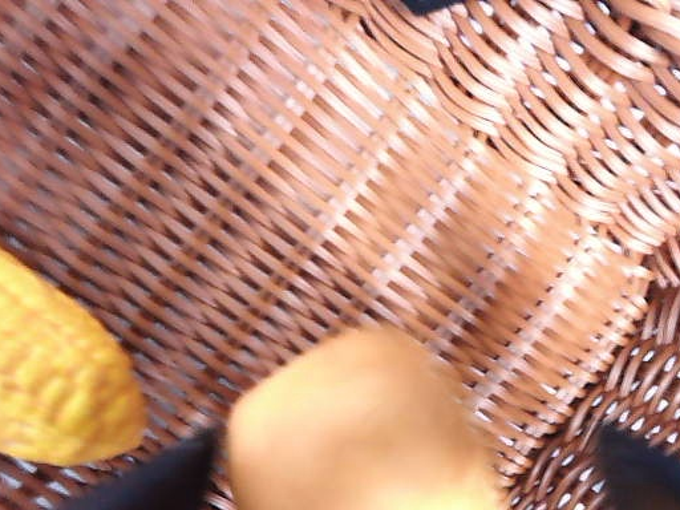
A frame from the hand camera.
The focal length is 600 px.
Operator: If detections are sorted by top-left-origin y in descending order, which comes first, the tan potato at pixel [373, 493] or the yellow corn at pixel [47, 360]?
Robot: the tan potato
Operator: Suppose a grasp at the current spot misses the yellow corn at pixel [47, 360]. Seen from the camera, which side of the yellow corn at pixel [47, 360] did the empty grasp land on, right or left?
Robot: right
Operator: When pixel columns are numbered from the left, which object has the smaller column index, the tan potato at pixel [373, 493] or the yellow corn at pixel [47, 360]?
Robot: the yellow corn
